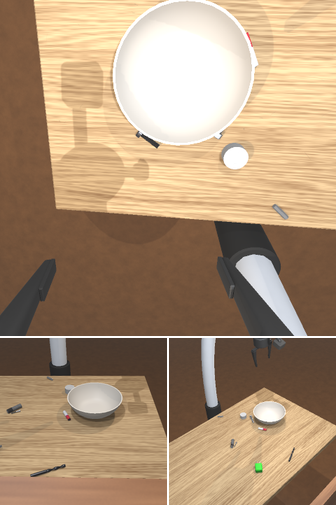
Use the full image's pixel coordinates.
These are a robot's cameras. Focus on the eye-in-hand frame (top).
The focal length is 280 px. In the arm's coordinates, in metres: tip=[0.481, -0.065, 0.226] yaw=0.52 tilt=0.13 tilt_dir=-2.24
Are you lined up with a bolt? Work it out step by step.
Bolt: at (148, 139)
Going straight down, the gripper lands at: (157, 132)
Gap right in the image ~ -0.015 m
Gap up in the image ~ -0.019 m
Image right, in the arm's axes = (cos(yaw), sin(yaw)) = (cos(0.52), sin(0.52)) = (0.868, 0.497)
Image up, in the arm's axes = (-sin(yaw), cos(yaw)) = (-0.497, 0.868)
Move = gap right * image right + gap up * image up = -0.015 * (0.868, 0.497) + (-0.019) * (-0.497, 0.868) = (-0.004, -0.024) m
Target = tip + move = (0.481, -0.065) + (-0.004, -0.024) = (0.477, -0.089) m
Distance to move = sqrt((-0.004)**2 + (-0.024)**2) = 0.024 m
Lined up (within 0.02 m)? 0.024 >= 0.02, so no
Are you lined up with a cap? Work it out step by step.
Cap: at (234, 156)
Going straight down, the gripper lands at: (157, 132)
Gap right in the image ~ 0.113 m
Gap up in the image ~ -0.040 m
Image right, in the arm's axes = (cos(yaw), sin(yaw)) = (cos(0.52), sin(0.52)) = (0.868, 0.497)
Image up, in the arm's axes = (-sin(yaw), cos(yaw)) = (-0.497, 0.868)
Move = gap right * image right + gap up * image up = 0.113 * (0.868, 0.497) + (-0.040) * (-0.497, 0.868) = (0.118, 0.021) m
Target = tip + move = (0.481, -0.065) + (0.118, 0.021) = (0.599, -0.044) m
Distance to move = sqrt(0.118**2 + 0.021**2) = 0.120 m
Lined up (within 0.02 m)? 0.120 >= 0.02, so no
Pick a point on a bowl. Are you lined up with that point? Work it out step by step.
Bowl: at (183, 71)
Going straight down, the gripper lands at: (157, 132)
Gap right in the image ~ 0.033 m
Gap up in the image ~ 0.078 m
Image right, in the arm's axes = (cos(yaw), sin(yaw)) = (cos(0.52), sin(0.52)) = (0.868, 0.497)
Image up, in the arm's axes = (-sin(yaw), cos(yaw)) = (-0.497, 0.868)
Move = gap right * image right + gap up * image up = 0.033 * (0.868, 0.497) + 0.078 * (-0.497, 0.868) = (-0.010, 0.084) m
Target = tip + move = (0.481, -0.065) + (-0.010, 0.084) = (0.471, 0.019) m
Distance to move = sqrt((-0.010)**2 + 0.084**2) = 0.085 m
Lined up (within 0.02 m)? 0.085 >= 0.02, so no
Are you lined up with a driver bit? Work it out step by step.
Driver bit: at (280, 211)
Going straight down, the gripper lands at: (157, 132)
Gap right in the image ~ 0.199 m
Gap up in the image ~ -0.136 m
Image right, in the arm's axes = (cos(yaw), sin(yaw)) = (cos(0.52), sin(0.52)) = (0.868, 0.497)
Image up, in the arm's axes = (-sin(yaw), cos(yaw)) = (-0.497, 0.868)
Move = gap right * image right + gap up * image up = 0.199 * (0.868, 0.497) + (-0.136) * (-0.497, 0.868) = (0.240, -0.019) m
Target = tip + move = (0.481, -0.065) + (0.240, -0.019) = (0.721, -0.084) m
Distance to move = sqrt(0.240**2 + (-0.019)**2) = 0.241 m
Lined up (within 0.02 m)? 0.241 >= 0.02, so no
